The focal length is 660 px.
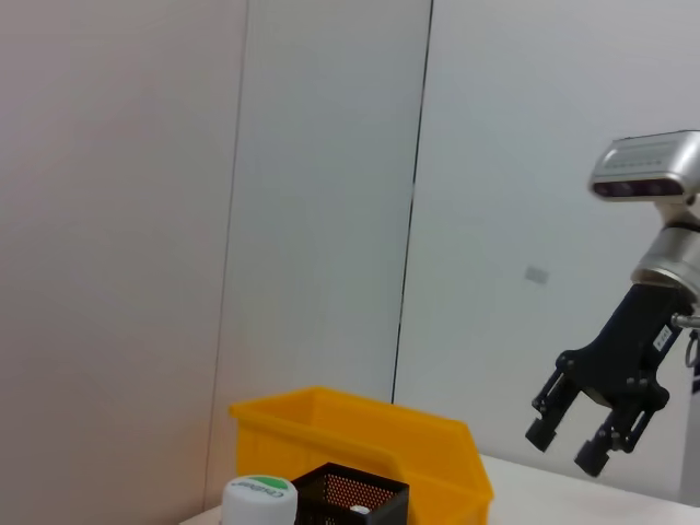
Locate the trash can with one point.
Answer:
(361, 432)

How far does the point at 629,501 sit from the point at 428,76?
64.9 centimetres

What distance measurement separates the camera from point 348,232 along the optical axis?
34.32 inches

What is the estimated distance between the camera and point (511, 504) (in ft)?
2.525

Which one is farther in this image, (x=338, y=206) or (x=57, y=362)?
(x=338, y=206)

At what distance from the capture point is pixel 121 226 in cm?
55.3

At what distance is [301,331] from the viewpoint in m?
0.800

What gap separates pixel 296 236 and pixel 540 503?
421 millimetres

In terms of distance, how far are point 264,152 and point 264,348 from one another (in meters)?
0.214

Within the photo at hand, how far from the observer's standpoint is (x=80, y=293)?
1.724 ft

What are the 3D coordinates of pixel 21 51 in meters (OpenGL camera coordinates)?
(-0.220, 0.147, -0.461)

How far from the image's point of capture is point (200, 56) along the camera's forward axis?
61.3 cm

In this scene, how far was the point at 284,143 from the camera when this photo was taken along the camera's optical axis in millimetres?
737

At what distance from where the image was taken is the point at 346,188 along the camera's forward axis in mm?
856

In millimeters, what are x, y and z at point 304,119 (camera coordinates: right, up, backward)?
(-43, 167, -763)

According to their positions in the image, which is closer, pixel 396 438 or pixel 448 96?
pixel 396 438

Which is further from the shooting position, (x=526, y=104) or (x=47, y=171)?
(x=526, y=104)

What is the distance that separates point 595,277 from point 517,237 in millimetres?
117
